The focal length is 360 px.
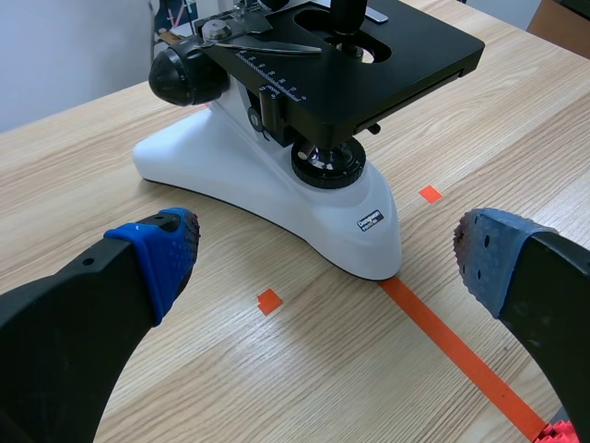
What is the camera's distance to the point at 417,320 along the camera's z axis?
0.316 m

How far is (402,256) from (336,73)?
0.201m

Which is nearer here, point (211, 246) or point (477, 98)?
point (211, 246)

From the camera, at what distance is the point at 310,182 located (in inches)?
12.02

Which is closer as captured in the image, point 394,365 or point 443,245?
point 394,365

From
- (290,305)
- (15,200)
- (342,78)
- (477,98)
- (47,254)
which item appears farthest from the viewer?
(477,98)

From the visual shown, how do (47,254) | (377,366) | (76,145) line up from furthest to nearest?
(76,145) > (47,254) > (377,366)

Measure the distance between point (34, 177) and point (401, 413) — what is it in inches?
17.70

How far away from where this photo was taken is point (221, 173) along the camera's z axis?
0.347 meters

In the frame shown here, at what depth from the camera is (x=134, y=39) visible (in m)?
1.323

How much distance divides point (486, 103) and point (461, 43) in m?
0.316

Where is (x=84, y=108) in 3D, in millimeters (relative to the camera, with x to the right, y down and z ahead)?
(-288, -161, 483)

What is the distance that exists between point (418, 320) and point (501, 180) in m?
0.211

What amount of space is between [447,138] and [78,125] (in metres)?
0.472

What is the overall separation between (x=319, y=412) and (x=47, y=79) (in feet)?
4.543

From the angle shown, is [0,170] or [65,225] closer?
[65,225]

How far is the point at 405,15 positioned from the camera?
249 mm

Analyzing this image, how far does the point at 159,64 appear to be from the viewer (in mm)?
295

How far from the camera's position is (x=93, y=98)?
1.324 meters

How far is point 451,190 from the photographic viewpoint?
1.329 feet

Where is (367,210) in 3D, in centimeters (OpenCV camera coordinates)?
(5.9, -1.5, 31.2)

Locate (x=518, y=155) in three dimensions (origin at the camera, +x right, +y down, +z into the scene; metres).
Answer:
(0.269, -0.089, 0.439)

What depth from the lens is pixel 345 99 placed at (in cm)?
19.8
